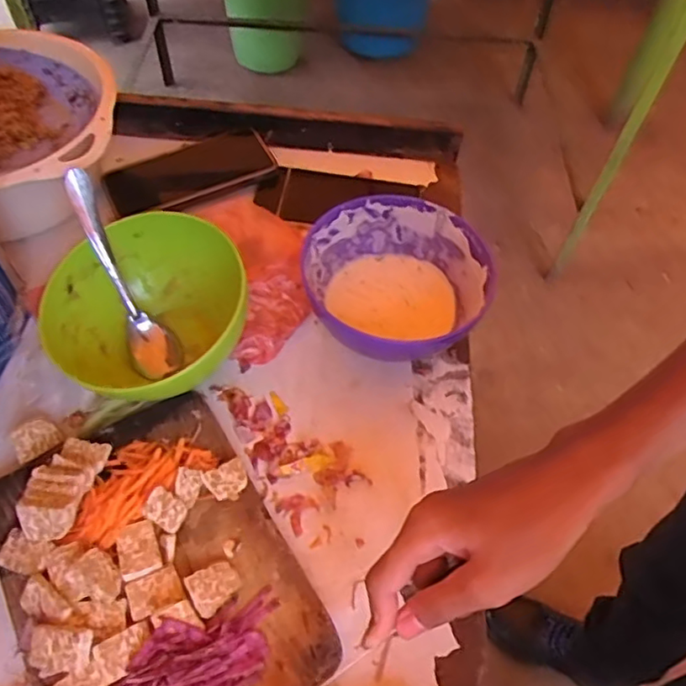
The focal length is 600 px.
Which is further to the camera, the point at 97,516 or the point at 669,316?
the point at 669,316

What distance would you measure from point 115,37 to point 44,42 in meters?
1.69

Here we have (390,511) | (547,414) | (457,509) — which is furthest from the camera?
(547,414)

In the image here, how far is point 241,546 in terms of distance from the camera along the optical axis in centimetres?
40.3

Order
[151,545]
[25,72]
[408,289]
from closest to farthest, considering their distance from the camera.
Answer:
1. [151,545]
2. [408,289]
3. [25,72]

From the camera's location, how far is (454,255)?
0.52m

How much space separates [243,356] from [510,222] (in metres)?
1.25

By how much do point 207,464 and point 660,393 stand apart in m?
0.29

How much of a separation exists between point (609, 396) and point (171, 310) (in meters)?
1.07

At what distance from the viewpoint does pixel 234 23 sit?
1.80 metres

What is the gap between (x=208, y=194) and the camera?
1.948 feet

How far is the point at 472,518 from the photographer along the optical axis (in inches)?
12.22

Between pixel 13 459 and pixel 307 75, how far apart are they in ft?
5.88

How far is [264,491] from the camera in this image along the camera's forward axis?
0.44 metres

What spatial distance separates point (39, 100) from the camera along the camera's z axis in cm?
60.6

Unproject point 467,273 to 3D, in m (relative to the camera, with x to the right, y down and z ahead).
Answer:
(0.105, -0.059, 0.511)

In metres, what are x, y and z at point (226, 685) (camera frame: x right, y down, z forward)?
(-0.069, 0.203, 0.358)

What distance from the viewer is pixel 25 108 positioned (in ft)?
1.93

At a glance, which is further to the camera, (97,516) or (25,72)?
(25,72)

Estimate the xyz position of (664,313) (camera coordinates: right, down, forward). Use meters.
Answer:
(0.768, -0.069, 1.444)

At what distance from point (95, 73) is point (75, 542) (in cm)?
46.3

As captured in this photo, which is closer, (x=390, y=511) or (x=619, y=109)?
(x=390, y=511)

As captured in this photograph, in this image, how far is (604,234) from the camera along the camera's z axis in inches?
66.13
